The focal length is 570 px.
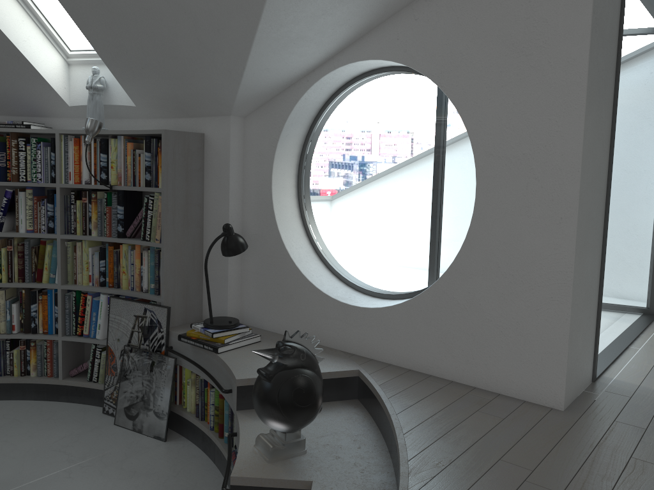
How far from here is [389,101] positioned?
111 ft

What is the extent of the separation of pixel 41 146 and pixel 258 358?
2325mm

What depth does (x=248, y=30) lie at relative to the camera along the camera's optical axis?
9.65ft

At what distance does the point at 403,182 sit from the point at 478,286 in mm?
20753

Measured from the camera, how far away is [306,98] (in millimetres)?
3676

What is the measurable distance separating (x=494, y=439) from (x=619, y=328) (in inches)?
96.1

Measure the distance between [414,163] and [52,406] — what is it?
20291 mm

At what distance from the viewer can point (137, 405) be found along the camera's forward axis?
3870 millimetres

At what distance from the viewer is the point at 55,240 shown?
4.27m

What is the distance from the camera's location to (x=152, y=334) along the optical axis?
3900mm

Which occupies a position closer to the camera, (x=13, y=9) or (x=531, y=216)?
(x=531, y=216)

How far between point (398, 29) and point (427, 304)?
1.55m

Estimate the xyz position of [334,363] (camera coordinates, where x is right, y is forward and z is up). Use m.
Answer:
(0.04, 3.30, -0.79)

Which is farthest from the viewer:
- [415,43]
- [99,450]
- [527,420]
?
[99,450]

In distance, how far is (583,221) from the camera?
2.71 m

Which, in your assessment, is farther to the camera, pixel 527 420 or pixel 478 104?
pixel 478 104

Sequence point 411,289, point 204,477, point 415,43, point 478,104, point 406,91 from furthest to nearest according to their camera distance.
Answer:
point 406,91, point 411,289, point 204,477, point 415,43, point 478,104

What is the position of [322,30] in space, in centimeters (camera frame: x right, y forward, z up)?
(-3, 312, 109)

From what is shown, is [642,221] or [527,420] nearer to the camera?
[527,420]

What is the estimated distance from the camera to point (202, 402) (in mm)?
3650

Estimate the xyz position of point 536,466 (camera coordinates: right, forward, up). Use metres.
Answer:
(0.80, 2.18, -0.92)

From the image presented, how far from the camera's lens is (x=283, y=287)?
382 centimetres

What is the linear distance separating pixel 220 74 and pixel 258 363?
1741 millimetres
